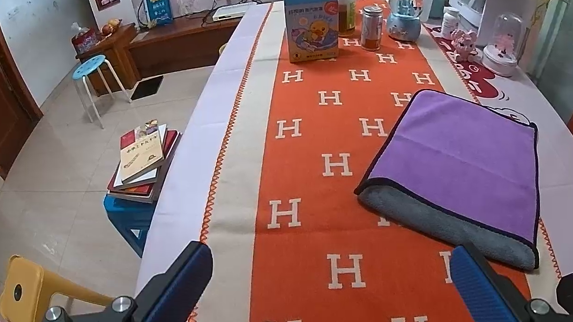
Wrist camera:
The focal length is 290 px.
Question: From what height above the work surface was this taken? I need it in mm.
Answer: 343

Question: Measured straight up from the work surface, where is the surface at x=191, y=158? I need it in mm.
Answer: 0

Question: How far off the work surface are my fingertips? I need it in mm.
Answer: 221

